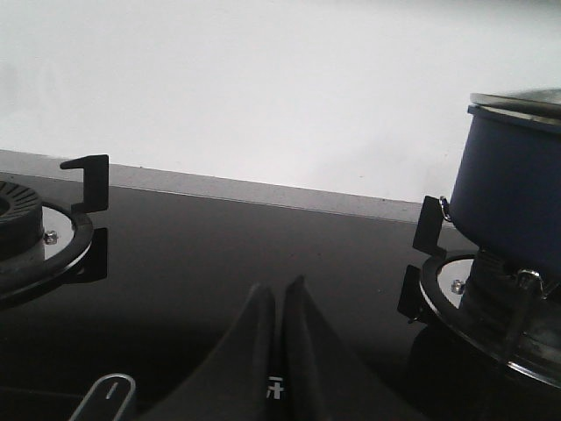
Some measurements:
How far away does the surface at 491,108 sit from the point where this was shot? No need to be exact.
0.27 meters or so.
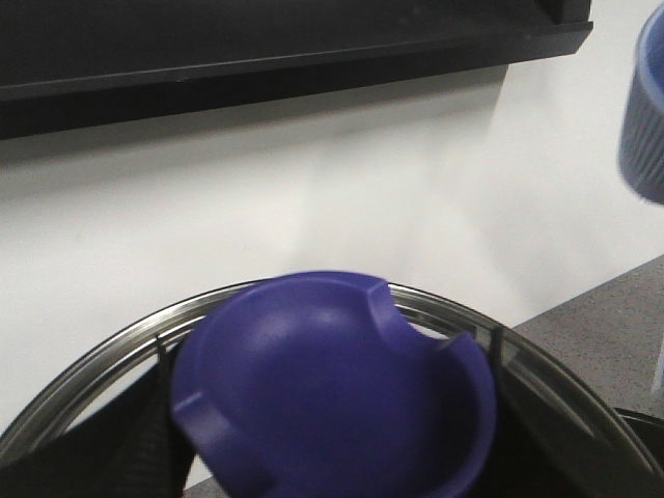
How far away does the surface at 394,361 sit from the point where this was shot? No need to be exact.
0.11 meters or so.
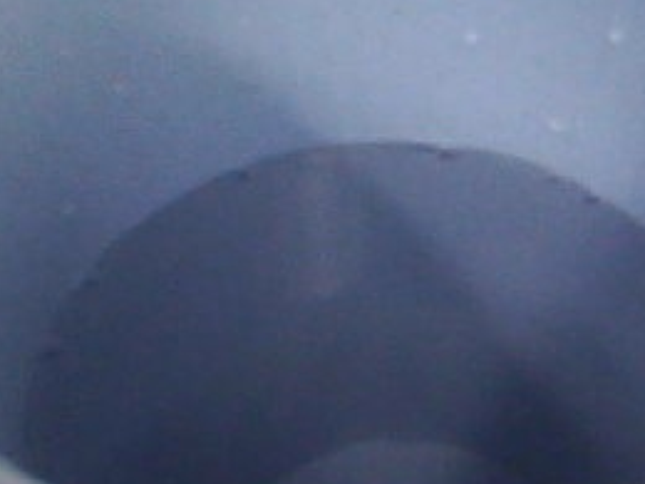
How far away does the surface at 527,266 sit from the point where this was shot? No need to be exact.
0.14 meters or so.
